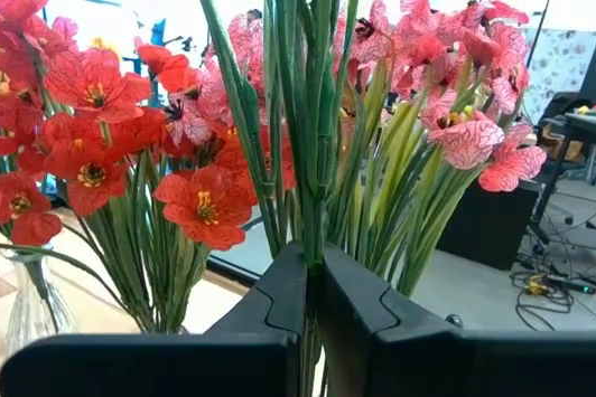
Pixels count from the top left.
is the red flower at (x=207, y=208) thinner than 6 cm across
Yes or no? Answer: yes
Range to the red flower at (x=207, y=208) in cm? Answer: ~13.7 cm
